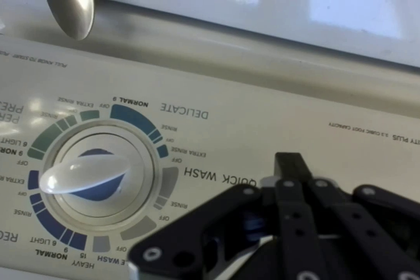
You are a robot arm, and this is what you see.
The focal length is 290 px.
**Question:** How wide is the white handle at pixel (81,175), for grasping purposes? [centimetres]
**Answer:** About 1.8 centimetres.

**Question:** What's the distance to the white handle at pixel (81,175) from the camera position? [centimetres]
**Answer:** About 15.0 centimetres.

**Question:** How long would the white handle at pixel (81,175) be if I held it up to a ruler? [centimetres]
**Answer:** About 4.7 centimetres.

